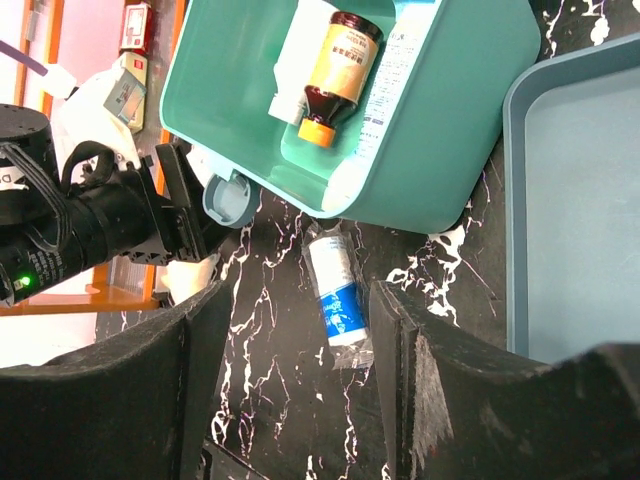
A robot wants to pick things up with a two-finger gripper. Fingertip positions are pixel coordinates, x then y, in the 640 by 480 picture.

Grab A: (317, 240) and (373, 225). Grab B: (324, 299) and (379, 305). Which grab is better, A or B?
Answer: B

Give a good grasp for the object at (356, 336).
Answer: [[313, 296], [384, 285]]

